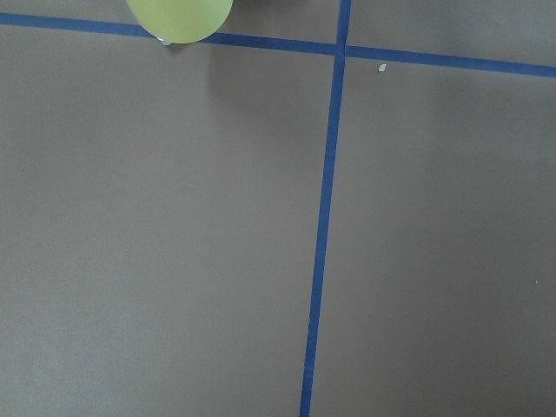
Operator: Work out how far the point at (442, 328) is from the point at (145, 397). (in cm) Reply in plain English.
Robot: About 29.5 cm, straight-line.
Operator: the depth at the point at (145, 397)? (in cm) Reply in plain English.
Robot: The depth is 39.2 cm.
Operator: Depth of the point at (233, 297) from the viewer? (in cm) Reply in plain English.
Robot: Close to 38.3 cm.
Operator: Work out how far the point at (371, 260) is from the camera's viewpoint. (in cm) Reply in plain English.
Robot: 38.2 cm or so.
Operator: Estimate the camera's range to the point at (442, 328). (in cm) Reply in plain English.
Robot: Estimated at 39.0 cm.
